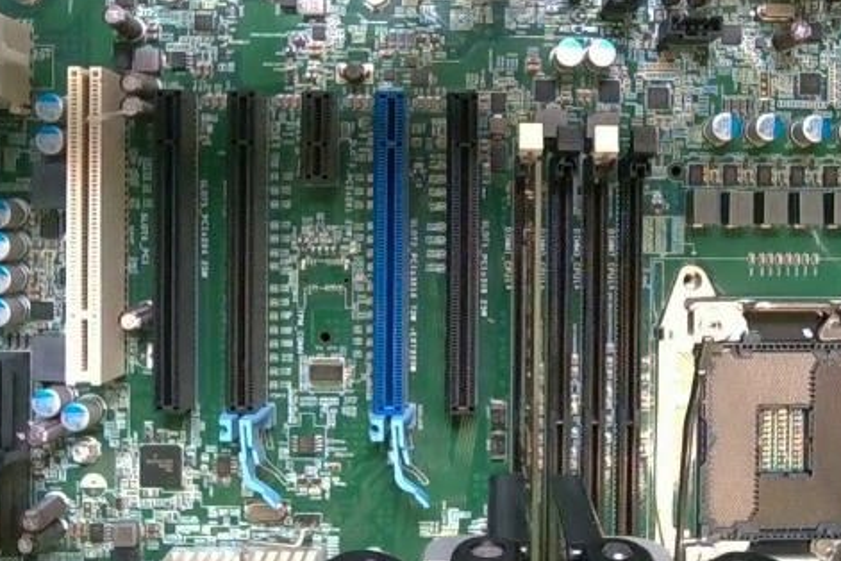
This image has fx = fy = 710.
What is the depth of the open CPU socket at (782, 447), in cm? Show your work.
Actual span ≈ 7.5 cm
Opposite edges: (782, 301), (782, 551)
Span in the image = 551 - 301 = 250 px
Distance from the camera = focal length * actual span / span in the image = 710 * 7.5 / 250 = 21.3 cm
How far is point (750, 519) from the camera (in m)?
0.208
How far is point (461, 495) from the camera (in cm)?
20.7
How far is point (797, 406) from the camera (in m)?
0.209
